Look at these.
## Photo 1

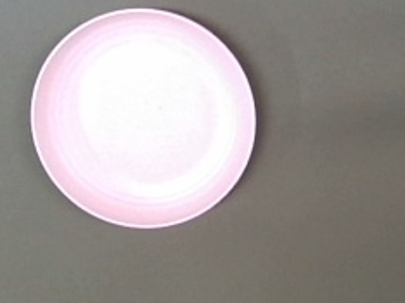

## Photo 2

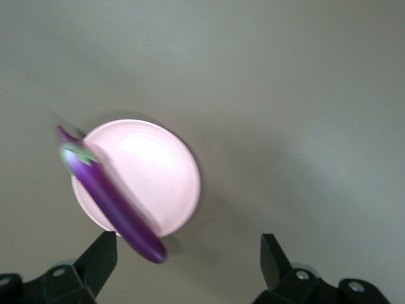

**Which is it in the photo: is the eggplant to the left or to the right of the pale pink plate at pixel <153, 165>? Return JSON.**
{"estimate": "left"}

